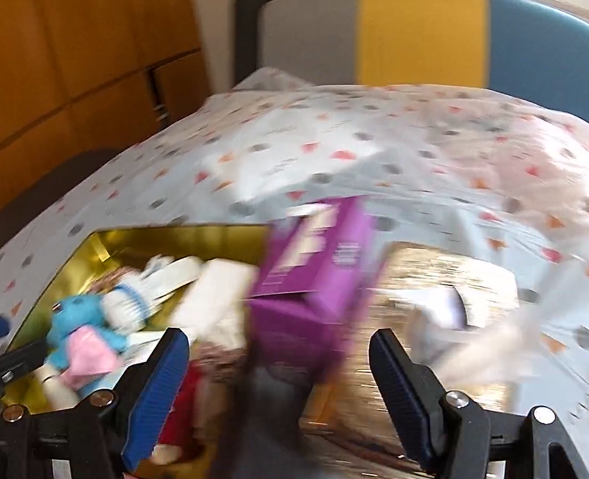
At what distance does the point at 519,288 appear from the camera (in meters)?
0.319

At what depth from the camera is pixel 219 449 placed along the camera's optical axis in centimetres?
18.8

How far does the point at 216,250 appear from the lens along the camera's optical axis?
1.298ft

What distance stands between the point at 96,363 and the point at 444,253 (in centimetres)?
33.4

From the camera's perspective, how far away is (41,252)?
0.485 metres

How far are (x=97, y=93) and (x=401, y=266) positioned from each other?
4.175ft

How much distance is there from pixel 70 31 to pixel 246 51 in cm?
69.9

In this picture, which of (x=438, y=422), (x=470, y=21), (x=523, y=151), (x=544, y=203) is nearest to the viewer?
(x=438, y=422)

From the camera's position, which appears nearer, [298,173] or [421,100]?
[298,173]

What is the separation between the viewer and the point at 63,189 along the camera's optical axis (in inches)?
27.71

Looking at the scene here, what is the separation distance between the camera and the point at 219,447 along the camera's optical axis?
18.8 centimetres

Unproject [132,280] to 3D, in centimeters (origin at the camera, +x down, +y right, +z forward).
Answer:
(4.5, -17.7, 32.6)

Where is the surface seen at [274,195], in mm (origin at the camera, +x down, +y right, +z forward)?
(-68, -31, 501)

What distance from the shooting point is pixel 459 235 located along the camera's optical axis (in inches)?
15.02

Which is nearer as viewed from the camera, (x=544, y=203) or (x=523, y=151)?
(x=544, y=203)

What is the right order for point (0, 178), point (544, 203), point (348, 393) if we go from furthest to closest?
point (0, 178) > point (544, 203) > point (348, 393)

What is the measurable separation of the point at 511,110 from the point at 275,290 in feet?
2.436

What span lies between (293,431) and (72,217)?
1.961 feet

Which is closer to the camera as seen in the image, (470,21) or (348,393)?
(348,393)

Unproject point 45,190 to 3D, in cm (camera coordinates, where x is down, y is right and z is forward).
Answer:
(-14.5, -71.1, 73.2)

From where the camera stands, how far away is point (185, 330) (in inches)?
11.75

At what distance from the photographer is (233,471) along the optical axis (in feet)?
0.697

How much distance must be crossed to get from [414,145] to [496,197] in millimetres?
223
